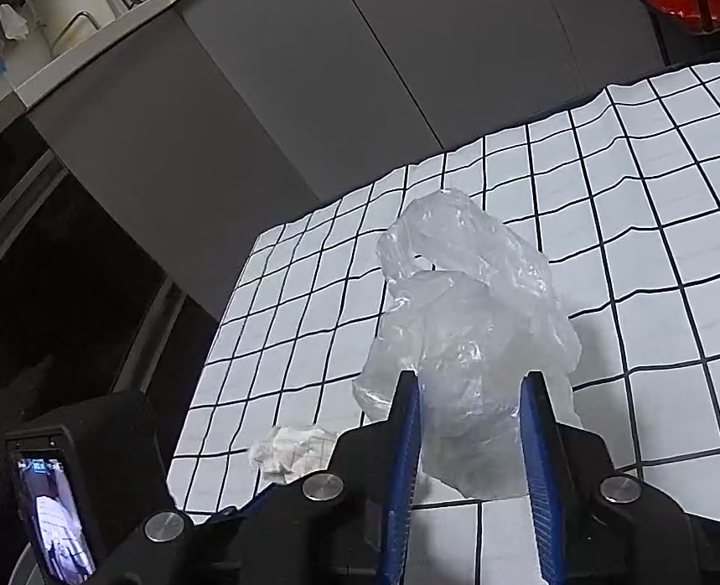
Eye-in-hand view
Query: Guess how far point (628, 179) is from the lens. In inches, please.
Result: 11.4
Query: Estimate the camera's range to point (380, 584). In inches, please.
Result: 2.6
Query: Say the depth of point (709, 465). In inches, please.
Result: 6.5
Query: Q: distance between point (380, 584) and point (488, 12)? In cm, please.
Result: 102.5
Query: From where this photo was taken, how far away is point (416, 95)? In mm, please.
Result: 1043
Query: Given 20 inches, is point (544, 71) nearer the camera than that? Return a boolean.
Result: false
